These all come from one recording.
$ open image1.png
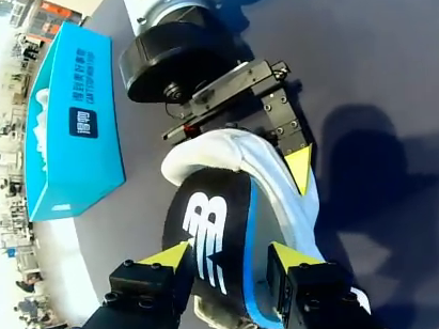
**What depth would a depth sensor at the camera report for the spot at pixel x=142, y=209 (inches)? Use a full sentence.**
From the lens, the spot at pixel x=142, y=209 is about 13.2in away.

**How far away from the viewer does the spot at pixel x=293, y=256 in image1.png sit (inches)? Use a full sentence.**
The distance from the camera to the spot at pixel x=293, y=256 in image1.png is 3.6in.

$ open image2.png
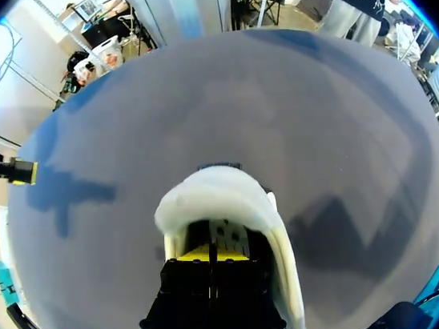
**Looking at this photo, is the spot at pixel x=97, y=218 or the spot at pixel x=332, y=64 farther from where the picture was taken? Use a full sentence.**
Comparing the spot at pixel x=97, y=218 with the spot at pixel x=332, y=64, the object at greater depth is the spot at pixel x=332, y=64.

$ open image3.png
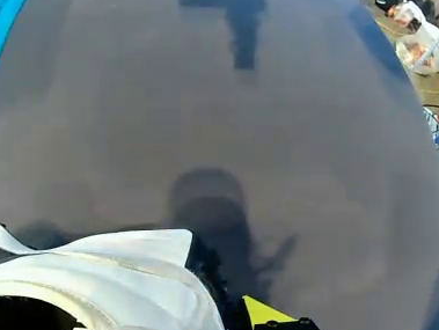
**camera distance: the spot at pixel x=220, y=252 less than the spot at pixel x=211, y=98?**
Yes

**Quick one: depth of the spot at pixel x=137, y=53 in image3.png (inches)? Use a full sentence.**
Judging by eye, the spot at pixel x=137, y=53 in image3.png is 10.1in from the camera.

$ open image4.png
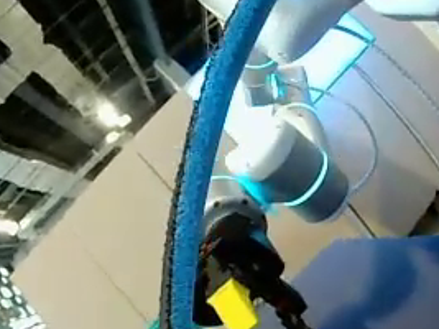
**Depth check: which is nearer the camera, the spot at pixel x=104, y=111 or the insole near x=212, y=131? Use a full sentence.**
Looking at the spot at pixel x=104, y=111 and the insole near x=212, y=131, the camera sits closer to the insole near x=212, y=131.

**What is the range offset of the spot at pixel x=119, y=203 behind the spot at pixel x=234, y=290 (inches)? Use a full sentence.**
The difference in camera distance, the spot at pixel x=119, y=203 minus the spot at pixel x=234, y=290, is 81.8in.

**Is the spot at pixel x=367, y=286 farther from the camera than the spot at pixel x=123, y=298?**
No

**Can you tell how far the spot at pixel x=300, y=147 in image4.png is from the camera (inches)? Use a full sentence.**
In camera coordinates, the spot at pixel x=300, y=147 in image4.png has a depth of 17.9in.

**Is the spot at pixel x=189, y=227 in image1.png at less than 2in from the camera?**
No

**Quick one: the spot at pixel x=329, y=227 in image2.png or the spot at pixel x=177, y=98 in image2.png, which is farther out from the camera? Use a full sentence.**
When the spot at pixel x=177, y=98 in image2.png and the spot at pixel x=329, y=227 in image2.png are compared by camera distance, the farther is the spot at pixel x=177, y=98 in image2.png.

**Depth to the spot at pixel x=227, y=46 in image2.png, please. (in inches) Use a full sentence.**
The depth at the spot at pixel x=227, y=46 in image2.png is 9.3in.

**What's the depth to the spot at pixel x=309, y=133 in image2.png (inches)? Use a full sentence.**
Along the camera's viewing axis, the spot at pixel x=309, y=133 in image2.png is 7.1in out.

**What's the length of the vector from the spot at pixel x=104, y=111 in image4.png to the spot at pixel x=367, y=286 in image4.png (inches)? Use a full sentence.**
distance from the spot at pixel x=104, y=111 in image4.png to the spot at pixel x=367, y=286 in image4.png is roughly 260.4in

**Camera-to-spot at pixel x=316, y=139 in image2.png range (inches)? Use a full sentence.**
Relative to the camera, the spot at pixel x=316, y=139 in image2.png sits at a depth of 7.0in.

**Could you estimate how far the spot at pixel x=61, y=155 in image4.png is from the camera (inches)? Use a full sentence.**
The depth of the spot at pixel x=61, y=155 in image4.png is 261.4in.

